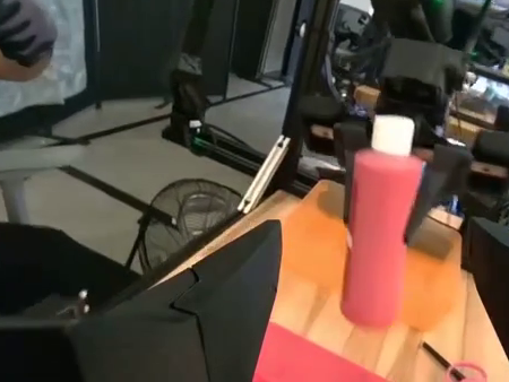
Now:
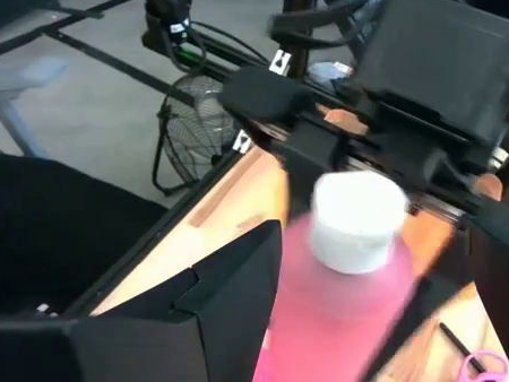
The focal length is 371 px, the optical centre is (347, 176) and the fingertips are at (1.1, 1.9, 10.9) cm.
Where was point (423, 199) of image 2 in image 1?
[414, 150]
